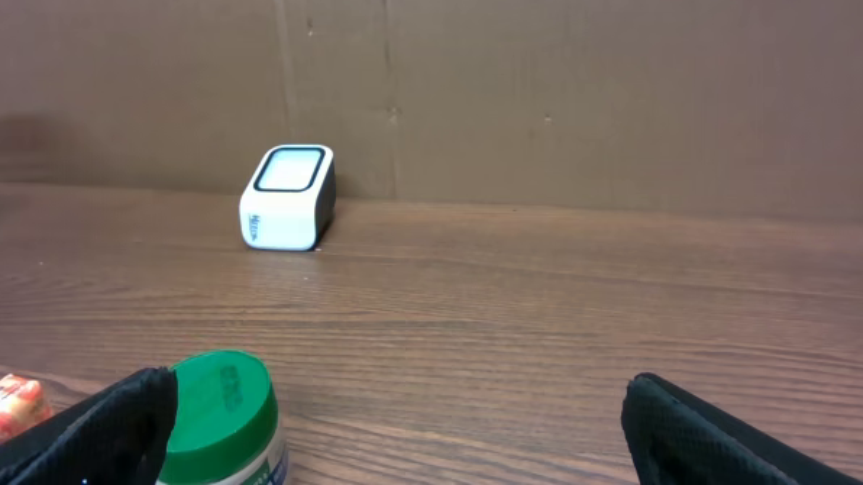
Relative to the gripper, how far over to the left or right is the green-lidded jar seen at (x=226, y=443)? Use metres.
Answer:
0.080 m left
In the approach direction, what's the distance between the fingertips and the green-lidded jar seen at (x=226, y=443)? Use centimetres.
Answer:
About 7.9 cm
